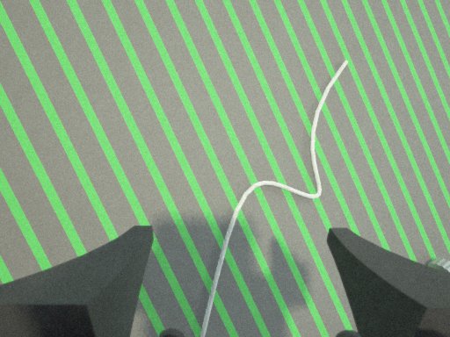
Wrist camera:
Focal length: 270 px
end effector advance needed to reach the point at <415, 233> (inches): 5.5
finger alignment to the point at <415, 233> (inches; positive means right and up): 7.6, -4.3
planar fingertip move to the point at <175, 240> (inches; use signs: + is right and up): -1.8, -3.0
